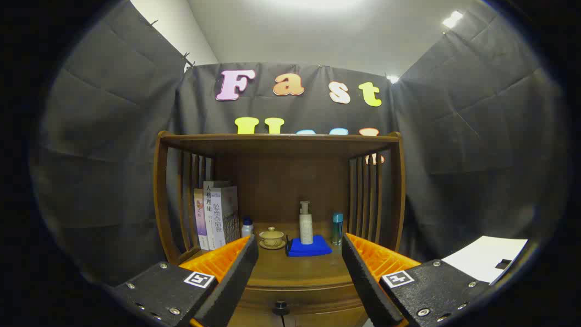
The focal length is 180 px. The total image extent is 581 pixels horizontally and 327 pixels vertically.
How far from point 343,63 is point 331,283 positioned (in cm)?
314.2

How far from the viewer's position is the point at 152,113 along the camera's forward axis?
0.87 m

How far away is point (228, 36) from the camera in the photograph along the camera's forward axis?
212.9 centimetres

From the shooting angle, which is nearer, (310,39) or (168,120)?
(168,120)

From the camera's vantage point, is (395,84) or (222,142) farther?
(395,84)

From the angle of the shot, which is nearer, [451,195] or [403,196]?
[403,196]

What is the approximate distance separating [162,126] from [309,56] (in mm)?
2569

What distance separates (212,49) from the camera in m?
2.40

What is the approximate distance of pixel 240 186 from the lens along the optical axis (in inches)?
26.44

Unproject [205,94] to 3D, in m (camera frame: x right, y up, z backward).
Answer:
(-0.678, 0.617, -1.211)

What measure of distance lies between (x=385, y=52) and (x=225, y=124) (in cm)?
269.2

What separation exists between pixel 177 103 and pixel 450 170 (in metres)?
1.89

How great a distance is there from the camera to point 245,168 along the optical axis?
0.68 m

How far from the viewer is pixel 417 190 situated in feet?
3.06

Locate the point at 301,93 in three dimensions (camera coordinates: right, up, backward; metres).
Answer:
(0.083, 0.618, -1.300)

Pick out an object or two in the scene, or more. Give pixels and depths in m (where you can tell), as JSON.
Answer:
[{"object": "small white bottle", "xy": [246, 227], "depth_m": 0.535}, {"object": "blue cloth", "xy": [309, 247], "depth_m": 0.526}, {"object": "white sheet", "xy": [487, 258]}, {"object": "pump bottle", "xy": [306, 224], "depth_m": 0.574}, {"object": "saucer", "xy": [278, 246], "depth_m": 0.536}, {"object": "teal bottle", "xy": [337, 228], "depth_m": 0.565}]

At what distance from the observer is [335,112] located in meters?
1.27

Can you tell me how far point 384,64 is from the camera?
2.24 m
